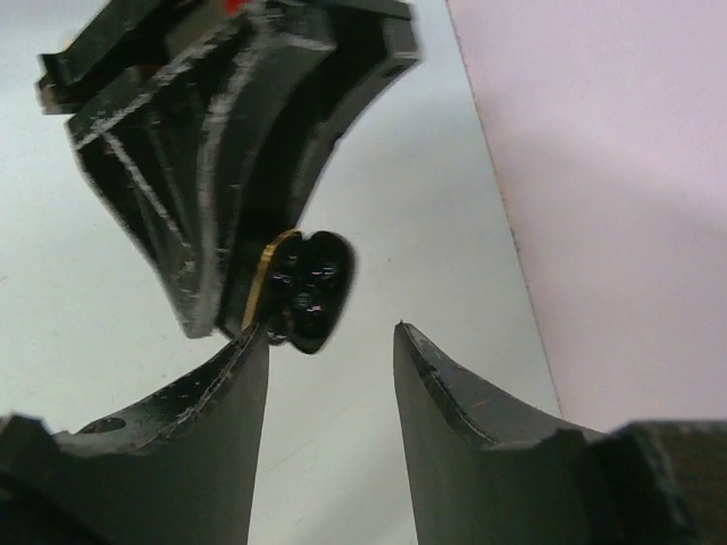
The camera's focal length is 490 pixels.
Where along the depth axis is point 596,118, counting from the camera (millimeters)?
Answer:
Looks like 644 millimeters.
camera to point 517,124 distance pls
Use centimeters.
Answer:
72.0 centimeters or so.
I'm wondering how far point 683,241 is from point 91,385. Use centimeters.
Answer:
67.1 centimeters
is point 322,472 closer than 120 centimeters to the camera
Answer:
yes
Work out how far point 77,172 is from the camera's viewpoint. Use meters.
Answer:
Approximately 0.400 meters.
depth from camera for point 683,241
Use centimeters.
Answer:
It's 61.9 centimeters away.
